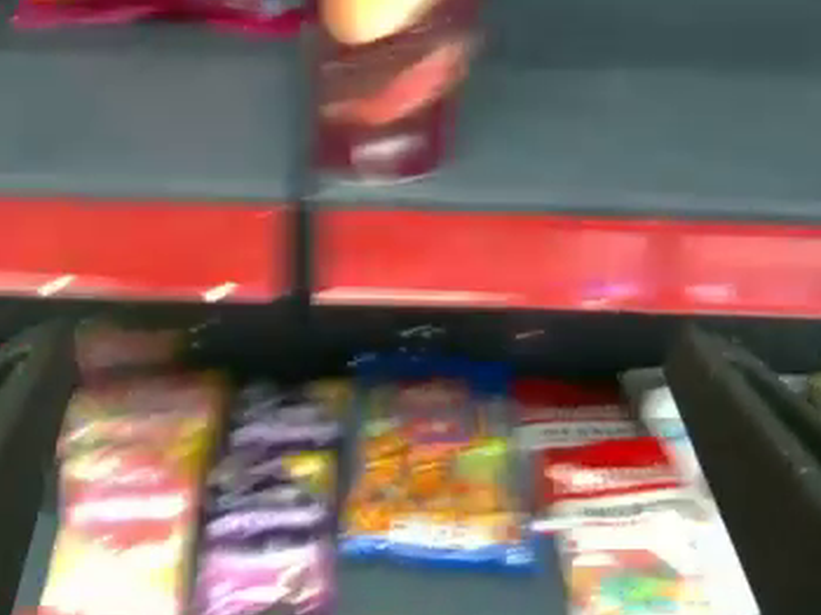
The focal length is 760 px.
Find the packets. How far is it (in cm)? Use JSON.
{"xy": [270, 501], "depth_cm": 68.5}
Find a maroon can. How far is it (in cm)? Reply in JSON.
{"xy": [395, 55], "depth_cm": 29.6}
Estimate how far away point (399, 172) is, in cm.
33.0
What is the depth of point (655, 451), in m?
0.702
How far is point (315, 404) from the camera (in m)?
0.754
